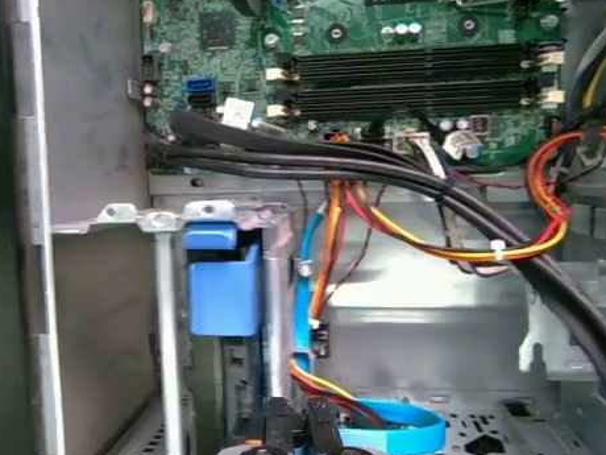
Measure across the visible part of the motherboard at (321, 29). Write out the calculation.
Real size ≈ 24.4 cm
Opposite edges: (142, 29), (561, 29)
Size in the image = 561 − 142 = 419 px
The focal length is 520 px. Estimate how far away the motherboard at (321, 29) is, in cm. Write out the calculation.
Distance = focal length × real size / size in the image = 520 × 24.4 / 419 = 30.3 cm
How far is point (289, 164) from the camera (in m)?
0.246
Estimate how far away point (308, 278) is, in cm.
26.2
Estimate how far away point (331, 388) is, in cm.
23.1
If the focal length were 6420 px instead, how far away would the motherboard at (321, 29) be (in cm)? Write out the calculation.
Distance = focal length × real size / size in the image = 6420 × 24.4 / 419 = 373.9 cm
